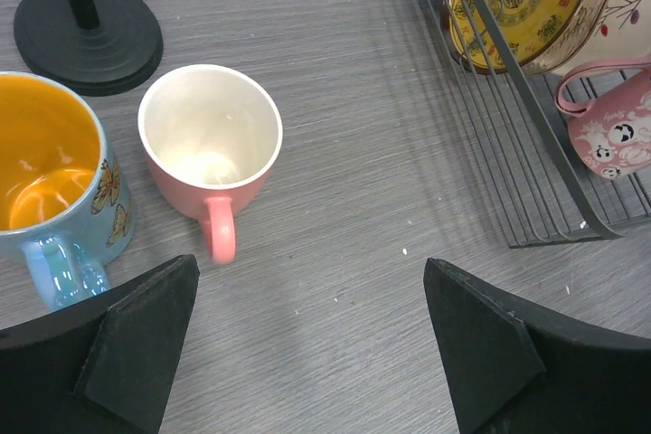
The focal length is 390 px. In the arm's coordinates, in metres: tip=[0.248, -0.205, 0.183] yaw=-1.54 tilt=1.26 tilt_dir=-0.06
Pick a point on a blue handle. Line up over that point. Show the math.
Blue handle: at (57, 270)
Where the gripper would land: (248, 317)
Gap right in the image ≈ -0.105 m
Gap up in the image ≈ 0.006 m
Image right, in the arm's axes = (cos(yaw), sin(yaw)) = (cos(-1.54), sin(-1.54)) = (0.031, -1.000)
Image up, in the arm's axes = (-sin(yaw), cos(yaw)) = (1.000, 0.031)
Move = gap right × image right + gap up × image up = -0.105 × (0.031, -1.000) + 0.006 × (1.000, 0.031) = (0.003, 0.105) m
Goal = tip + move = (0.248, -0.205) + (0.003, 0.105) = (0.251, -0.100) m
Distance to move = √(0.003² + 0.105²) = 0.105 m
Lined up to begin with (within 0.02 m)? 0.105 ≥ 0.02, so no
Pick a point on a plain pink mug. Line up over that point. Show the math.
Plain pink mug: at (209, 136)
Where the gripper would land: (248, 317)
Gap right in the image ≈ -0.043 m
Gap up in the image ≈ 0.130 m
Image right, in the arm's axes = (cos(yaw), sin(yaw)) = (cos(-1.54), sin(-1.54)) = (0.031, -1.000)
Image up, in the arm's axes = (-sin(yaw), cos(yaw)) = (1.000, 0.031)
Move = gap right × image right + gap up × image up = -0.043 × (0.031, -1.000) + 0.130 × (1.000, 0.031) = (0.129, 0.047) m
Goal = tip + move = (0.248, -0.205) + (0.129, 0.047) = (0.377, -0.158) m
Distance to move = √(0.129² + 0.047²) = 0.137 m
Lined up to begin with (within 0.02 m)? 0.137 ≥ 0.02, so no
